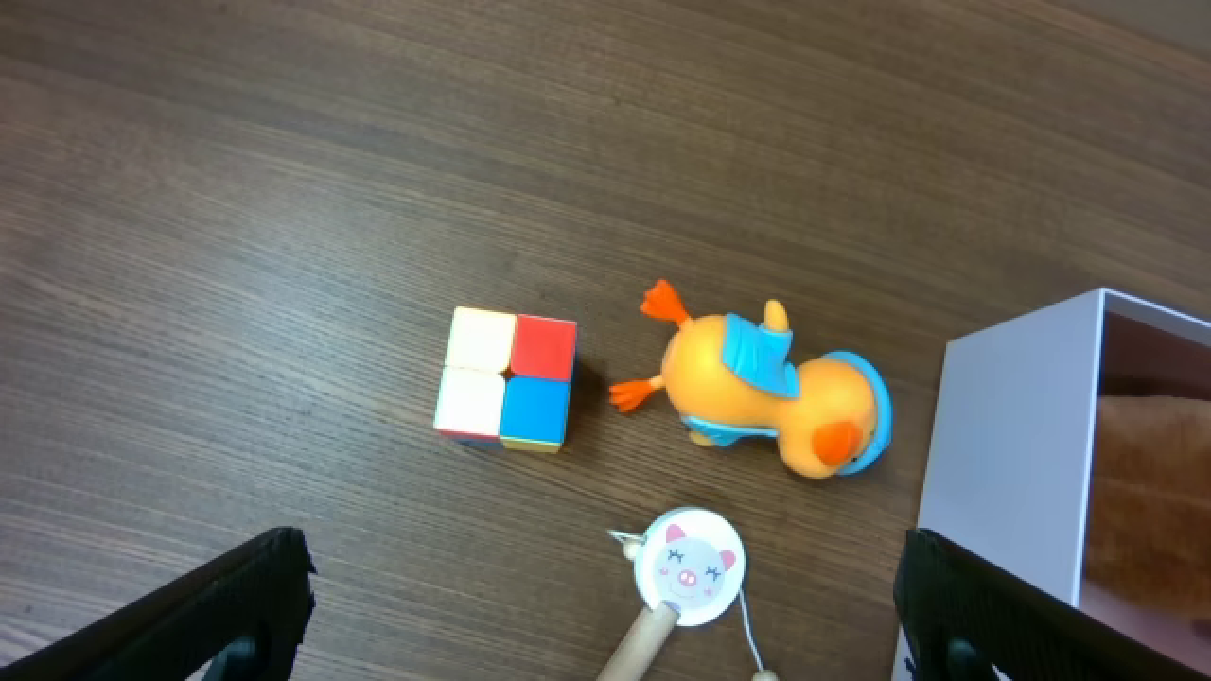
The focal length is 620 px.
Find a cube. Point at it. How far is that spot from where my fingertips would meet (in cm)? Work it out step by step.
Where the fingertips would meet: at (600, 559), depth ≈ 9.5 cm
Cube: at (536, 396), depth ≈ 23.8 cm
Ahead = object depth − fingertip depth = 23.8 − 9.5 = 14.3 cm
Right of the fingertips ≈ -2.6 cm
Down from the fingertips ≈ -1.3 cm
Straight-line distance = √(ahead² + right² + down²) = √(14.3² + (-2.6)² + (-1.3)²) = 14.6 cm
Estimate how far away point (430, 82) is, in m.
0.323
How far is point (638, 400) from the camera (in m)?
0.279
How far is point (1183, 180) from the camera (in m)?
0.365
